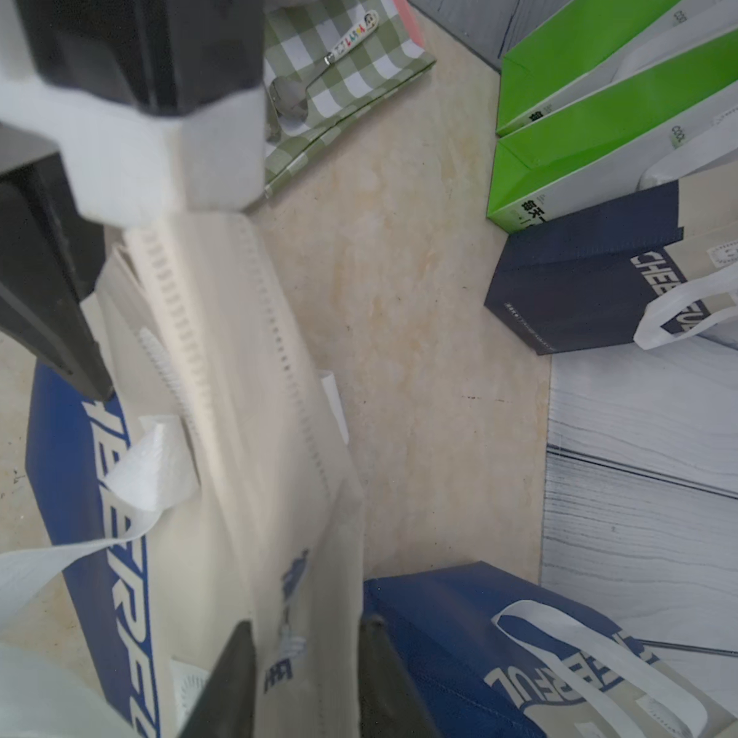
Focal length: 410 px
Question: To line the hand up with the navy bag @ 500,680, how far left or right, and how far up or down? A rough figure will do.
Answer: 129 mm to the right and 203 mm down

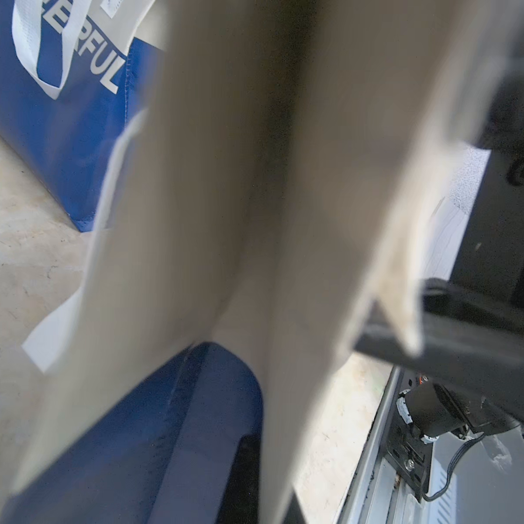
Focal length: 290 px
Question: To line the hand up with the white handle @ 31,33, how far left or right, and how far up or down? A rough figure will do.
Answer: 192 mm to the left and 150 mm up

